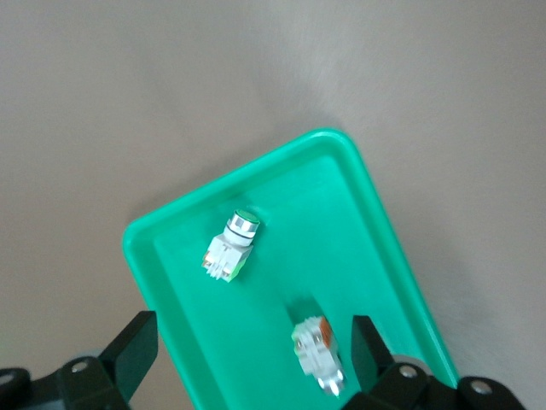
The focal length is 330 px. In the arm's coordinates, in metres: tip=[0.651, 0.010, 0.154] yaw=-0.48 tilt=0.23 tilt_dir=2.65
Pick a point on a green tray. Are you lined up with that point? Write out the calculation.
Green tray: pixel (327, 255)
Going straight down, the gripper lands at: (302, 259)
Gap right in the image ≈ 0.024 m
Gap up in the image ≈ 0.004 m
Image right, in the arm's axes = (cos(yaw), sin(yaw)) = (cos(-0.48), sin(-0.48)) = (0.887, -0.462)
Image up, in the arm's axes = (-sin(yaw), cos(yaw)) = (0.462, 0.887)
Move = gap right × image right + gap up × image up = 0.024 × (0.887, -0.462) + 0.004 × (0.462, 0.887) = (0.023, -0.008) m
New position = tip + move = (0.651, 0.010) + (0.023, -0.008) = (0.674, 0.002) m
Distance to move = √(0.023² + (-0.008)²) = 0.024 m
Lined up (within 0.02 m)? 0.024 ≥ 0.02, so no
